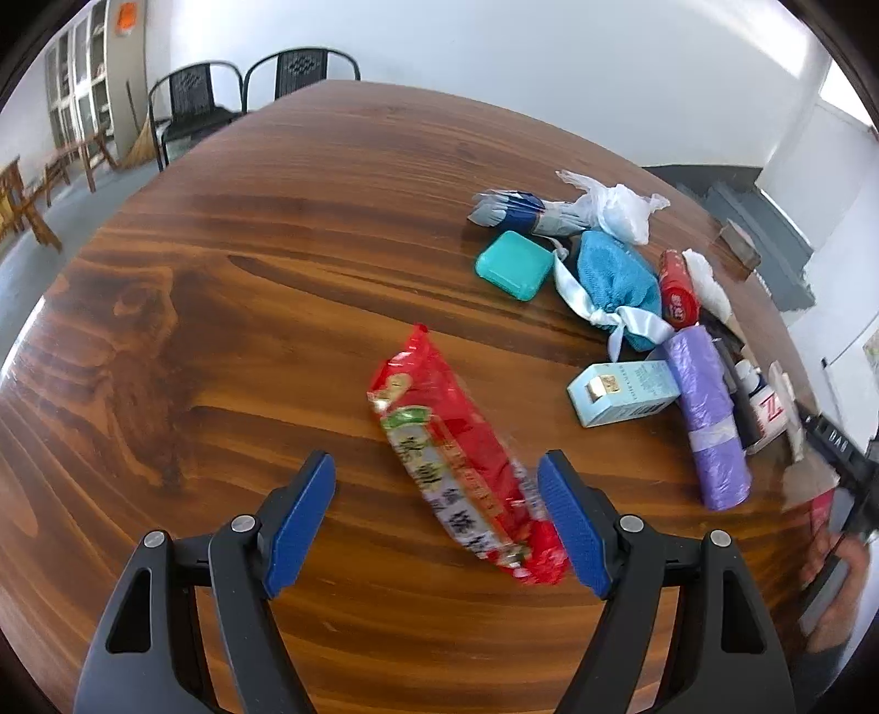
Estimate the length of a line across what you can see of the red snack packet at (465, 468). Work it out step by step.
Physical size ≈ 3.5 cm
Edge pixels: (424, 498), (502, 443)
Size in pixels = √((502 - 424)² + (498 - 443)²) = 95 px
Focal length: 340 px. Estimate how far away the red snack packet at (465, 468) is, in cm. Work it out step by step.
Distance from the camera = focal length × physical size / size in pixels = 340 × 3.5 / 95 = 12.5 cm
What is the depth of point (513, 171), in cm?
31.5
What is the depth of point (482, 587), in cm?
11.1
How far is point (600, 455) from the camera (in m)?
0.152
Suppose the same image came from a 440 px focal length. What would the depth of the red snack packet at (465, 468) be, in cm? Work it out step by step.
Distance from the camera = focal length × physical size / size in pixels = 440 × 3.5 / 95 = 16.2 cm
